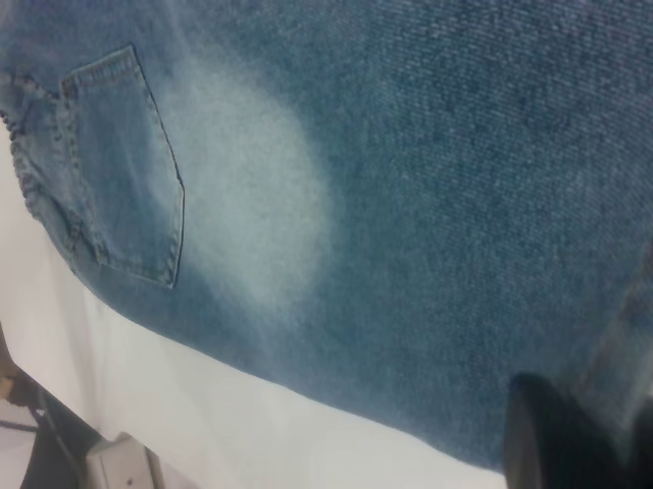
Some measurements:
> Depth reading at the surface at 530,390? I need it in centimetres.
11.6
> How far does the camera sit from the surface at 575,56? I need it in centimetres.
13.5
> depth from camera for the surface at 158,317
I need it in centimetres.
31.9
